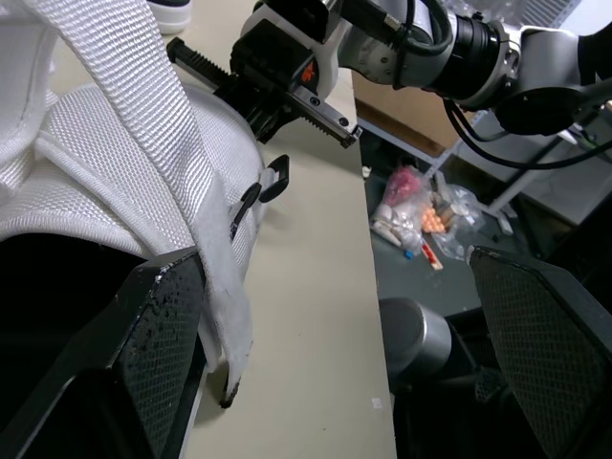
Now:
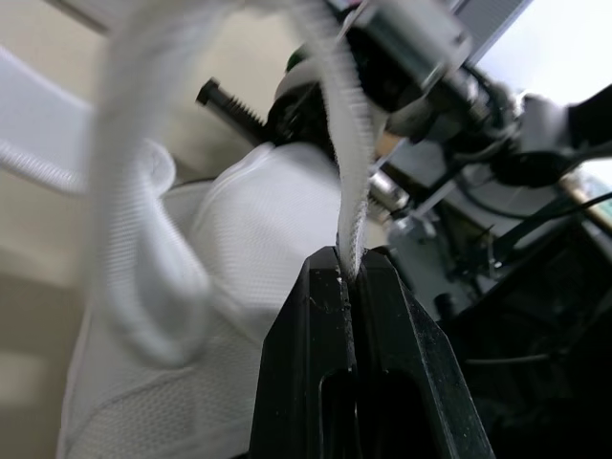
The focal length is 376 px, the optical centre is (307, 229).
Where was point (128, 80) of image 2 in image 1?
out of view
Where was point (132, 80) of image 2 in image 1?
out of view
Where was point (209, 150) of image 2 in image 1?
hidden
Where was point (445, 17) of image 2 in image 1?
out of view
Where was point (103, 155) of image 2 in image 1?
out of view
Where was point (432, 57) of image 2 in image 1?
out of view
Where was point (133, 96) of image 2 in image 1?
out of view
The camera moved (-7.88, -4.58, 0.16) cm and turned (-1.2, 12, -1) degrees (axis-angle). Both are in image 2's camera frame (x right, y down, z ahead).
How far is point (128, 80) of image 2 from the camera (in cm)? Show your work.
Same point in image 1: out of view, so can't triangulate
Depth by eye ≈ 7.9 cm
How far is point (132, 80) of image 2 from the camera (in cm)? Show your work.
Same point in image 1: out of view, so can't triangulate
Depth by eye ≈ 7.9 cm
